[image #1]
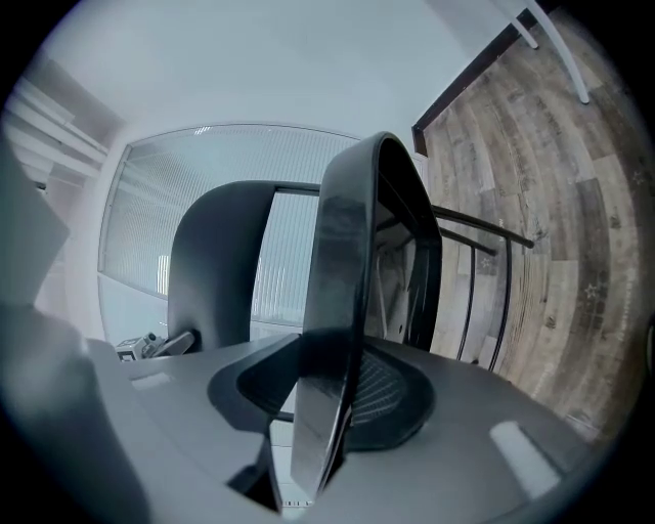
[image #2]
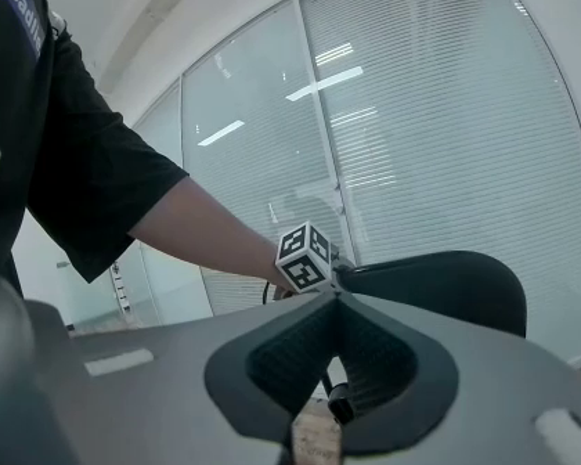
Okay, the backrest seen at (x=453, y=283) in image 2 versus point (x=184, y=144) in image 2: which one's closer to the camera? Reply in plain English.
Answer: Of the two, the backrest seen at (x=453, y=283) in image 2 and point (x=184, y=144) in image 2, the one nearest the camera is the backrest seen at (x=453, y=283) in image 2.
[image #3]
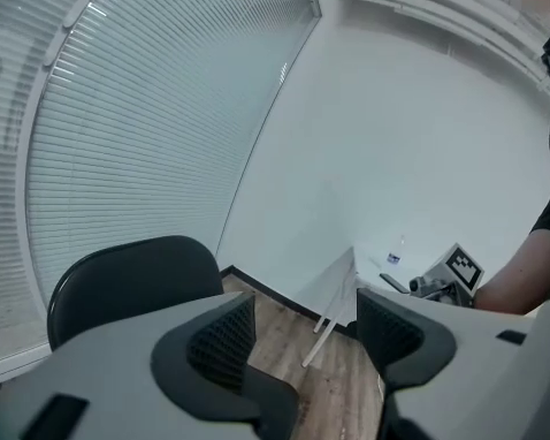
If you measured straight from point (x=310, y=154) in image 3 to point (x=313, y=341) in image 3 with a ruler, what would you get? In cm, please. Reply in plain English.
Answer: distance from point (x=310, y=154) in image 3 to point (x=313, y=341) in image 3 is roughly 140.5 centimetres
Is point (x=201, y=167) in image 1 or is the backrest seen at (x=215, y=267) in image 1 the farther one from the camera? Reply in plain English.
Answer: Measured from the camera, the farther of point (x=201, y=167) in image 1 and the backrest seen at (x=215, y=267) in image 1 is point (x=201, y=167) in image 1.
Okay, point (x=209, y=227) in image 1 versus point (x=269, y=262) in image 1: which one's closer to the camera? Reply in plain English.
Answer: Of the two, point (x=209, y=227) in image 1 and point (x=269, y=262) in image 1, the one nearest the camera is point (x=209, y=227) in image 1.
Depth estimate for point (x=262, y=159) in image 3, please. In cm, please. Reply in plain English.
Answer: The distance from the camera to point (x=262, y=159) in image 3 is 137.3 centimetres.
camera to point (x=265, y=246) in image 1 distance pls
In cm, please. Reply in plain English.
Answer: The distance from the camera to point (x=265, y=246) in image 1 is 71.0 centimetres.
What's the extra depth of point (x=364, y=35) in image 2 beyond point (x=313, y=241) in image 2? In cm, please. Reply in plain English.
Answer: Point (x=364, y=35) in image 2 is more remote from the camera than point (x=313, y=241) in image 2 by 30.4 centimetres.
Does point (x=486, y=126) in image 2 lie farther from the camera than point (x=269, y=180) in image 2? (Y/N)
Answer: N.
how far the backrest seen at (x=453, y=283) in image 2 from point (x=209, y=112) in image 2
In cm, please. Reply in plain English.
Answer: Straight-line distance, the backrest seen at (x=453, y=283) in image 2 to point (x=209, y=112) in image 2: 148.0 centimetres.
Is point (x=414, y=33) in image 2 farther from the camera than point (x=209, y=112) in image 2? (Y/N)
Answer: N.
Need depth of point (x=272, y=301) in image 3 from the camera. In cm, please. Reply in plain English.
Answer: Point (x=272, y=301) in image 3 appears at a camera distance of 146.8 centimetres.
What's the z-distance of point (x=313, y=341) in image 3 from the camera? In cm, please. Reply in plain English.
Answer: Point (x=313, y=341) in image 3 is at a depth of 114.4 centimetres.
